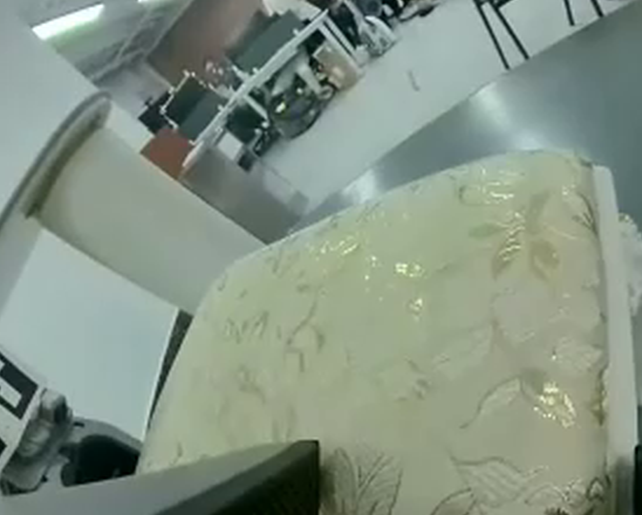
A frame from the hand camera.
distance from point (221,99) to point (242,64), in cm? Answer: 41.7 cm
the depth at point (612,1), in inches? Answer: 48.5 in
